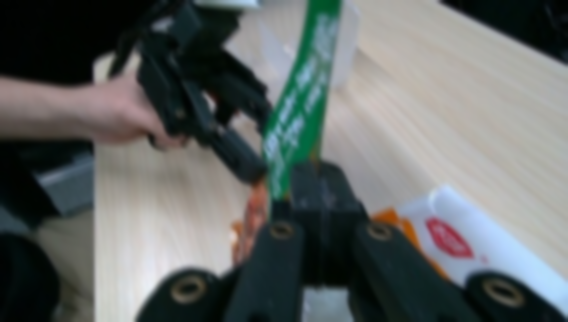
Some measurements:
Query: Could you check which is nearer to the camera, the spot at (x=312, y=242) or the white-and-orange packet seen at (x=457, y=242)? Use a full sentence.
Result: Out of the spot at (x=312, y=242) and the white-and-orange packet seen at (x=457, y=242), closest to the camera is the spot at (x=312, y=242).
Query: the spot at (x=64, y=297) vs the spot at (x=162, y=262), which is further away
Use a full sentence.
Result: As for the spot at (x=64, y=297) and the spot at (x=162, y=262), the farther away is the spot at (x=64, y=297).
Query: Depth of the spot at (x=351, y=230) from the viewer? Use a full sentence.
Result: Along the camera's viewing axis, the spot at (x=351, y=230) is 7.6cm out.
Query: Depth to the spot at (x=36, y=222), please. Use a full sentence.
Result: The depth of the spot at (x=36, y=222) is 54.5cm.
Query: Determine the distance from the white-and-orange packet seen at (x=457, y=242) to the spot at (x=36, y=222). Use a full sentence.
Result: Taking depth into account, the white-and-orange packet seen at (x=457, y=242) and the spot at (x=36, y=222) are 68.3cm apart.
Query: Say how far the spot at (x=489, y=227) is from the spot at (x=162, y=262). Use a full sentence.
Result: In the real scene, the spot at (x=489, y=227) and the spot at (x=162, y=262) are separated by 28.1cm, point to point.
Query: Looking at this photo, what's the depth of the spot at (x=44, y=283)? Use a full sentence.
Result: The camera's distance to the spot at (x=44, y=283) comes out to 33.3cm.
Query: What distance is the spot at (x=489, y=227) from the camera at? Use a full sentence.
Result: Along the camera's viewing axis, the spot at (x=489, y=227) is 22.7cm out.
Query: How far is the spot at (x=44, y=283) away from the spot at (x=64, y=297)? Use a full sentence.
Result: Taking depth into account, the spot at (x=44, y=283) and the spot at (x=64, y=297) are 3.0cm apart.
